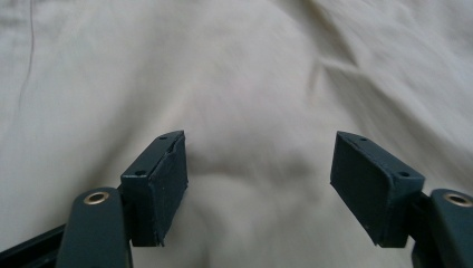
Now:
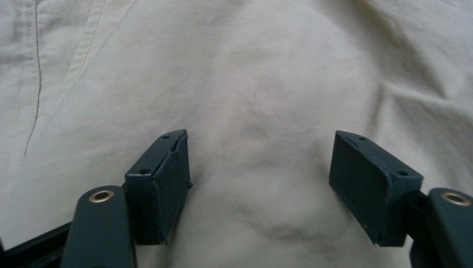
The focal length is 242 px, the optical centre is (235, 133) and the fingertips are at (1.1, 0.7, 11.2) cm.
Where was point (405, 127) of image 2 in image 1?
[334, 93]
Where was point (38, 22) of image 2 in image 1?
out of view
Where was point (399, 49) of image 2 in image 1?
[330, 33]
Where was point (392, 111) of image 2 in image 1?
[323, 79]
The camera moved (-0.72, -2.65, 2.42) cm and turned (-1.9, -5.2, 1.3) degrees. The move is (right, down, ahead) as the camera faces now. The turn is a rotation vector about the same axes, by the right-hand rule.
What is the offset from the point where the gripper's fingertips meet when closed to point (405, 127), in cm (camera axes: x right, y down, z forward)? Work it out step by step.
Same point in image 1: (334, 93)
Lens distortion: small
With the camera's turn undone = (334, 93) rotated by (1.9, 5.2, -1.3) degrees = (360, 80)
Disparity in y = 80 - 127 = -47 px
Pixels from centre = 80 - 133 = -53 px
Depth = (focal length × move down - pixels from centre × move ahead) / disparity = (242 × (-2.65) - (-53) × 2.42) / (-47) = (-641.3 - (-128.26)) / (-47) = -513.04 / (-47) = 10.9 cm
Right of the camera = (x - centre x) × depth / focal length = (405 - 235) × 10.9 / 242 = 7.7 cm
Down from the camera = (y - centre y) × depth / focal length = (127 - 133) × 10.9 / 242 = -0.3 cm
Offset = (right, down, depth) - fingertips = (7.7, -0.3, 10.9) - (1.1, 0.7, 11.2) = (6.6, -1.0, -0.3) cm
Would closing now pinch that exact spot? no
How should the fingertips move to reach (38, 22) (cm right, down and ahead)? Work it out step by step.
Same point in image 1: out of view, so can't triangulate
Depth ≈ 15.2 cm
Right of the camera = (x - centre x) × depth / focal length = (38 - 235) × 15.2 / 242 = -12.4 cm
Down from the camera = (y - centre y) × depth / focal length = (22 - 133) × 15.2 / 242 = -7.0 cm
Offset = (right, down, depth) - fingertips = (-12.4, -7.0, 15.2) - (1.1, 0.7, 11.2) = (-13.5, -7.7, 4.0) cm
Would closing now pinch that exact spot? no
